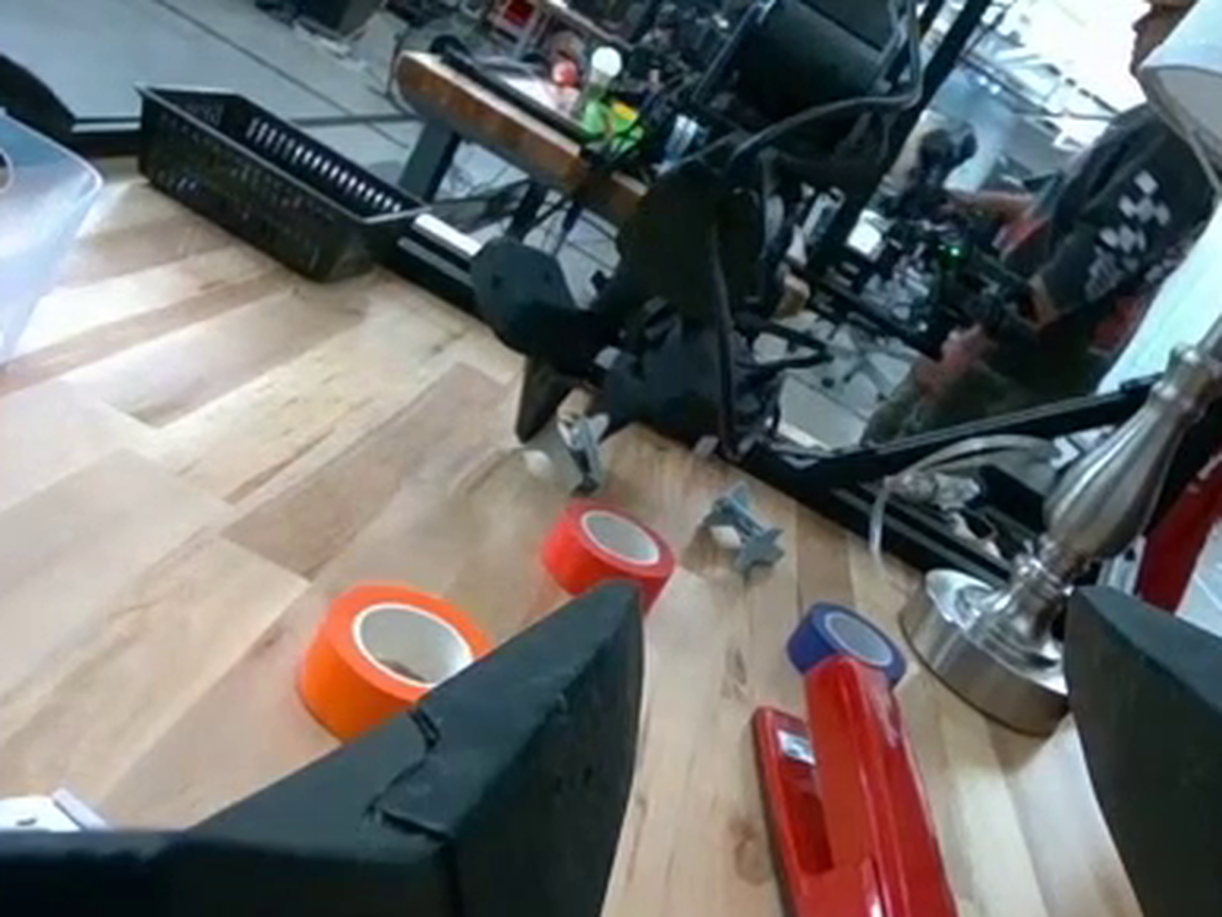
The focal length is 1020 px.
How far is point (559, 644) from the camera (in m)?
0.088
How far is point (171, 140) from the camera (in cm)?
60.2
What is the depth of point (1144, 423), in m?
0.630
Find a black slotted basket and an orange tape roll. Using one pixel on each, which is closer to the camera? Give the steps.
Black slotted basket: at (231, 159), depth ≈ 60.7 cm
Orange tape roll: at (398, 638), depth ≈ 36.5 cm
Comparison: 36.5 < 60.7
Answer: orange tape roll
